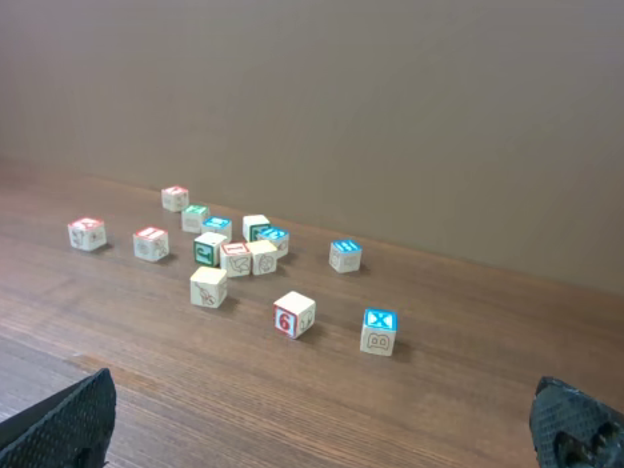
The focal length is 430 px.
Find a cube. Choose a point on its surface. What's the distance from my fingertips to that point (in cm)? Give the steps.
Where the fingertips would meet: at (322, 397), depth ≈ 9.5 cm
Cube: at (294, 307), depth ≈ 41.2 cm
Forward = object depth − fingertip depth = 41.2 − 9.5 = 31.7 cm
Right of the fingertips ≈ -2.8 cm
Down from the fingertips ≈ 3.0 cm
Straight-line distance = √(forward² + right² + down²) = √(31.7² + (-2.8)² + 3.0²) = 32.0 cm
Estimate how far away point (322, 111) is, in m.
0.607
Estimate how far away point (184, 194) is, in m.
0.674
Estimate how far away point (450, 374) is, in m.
0.391
